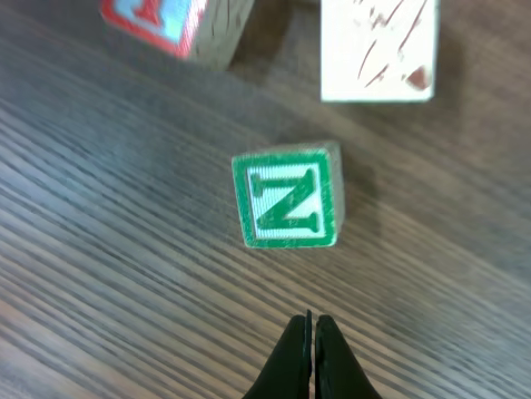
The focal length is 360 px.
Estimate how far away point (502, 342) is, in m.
0.14
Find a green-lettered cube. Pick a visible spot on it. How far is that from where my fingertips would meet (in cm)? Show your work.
Where the fingertips would meet: pixel (312, 332), depth ≈ 9.5 cm
Green-lettered cube: pixel (287, 177), depth ≈ 10.7 cm
Forward = object depth - fingertip depth = 10.7 - 9.5 = 1.2 cm
Right of the fingertips ≈ -0.7 cm
Down from the fingertips ≈ -4.1 cm
Distance = sqrt(forward^2 + right^2 + down^2) = sqrt(1.2^2 + (-0.7)^2 + (-4.1)^2) = 4.3 cm
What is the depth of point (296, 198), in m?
0.11
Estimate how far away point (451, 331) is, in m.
0.14
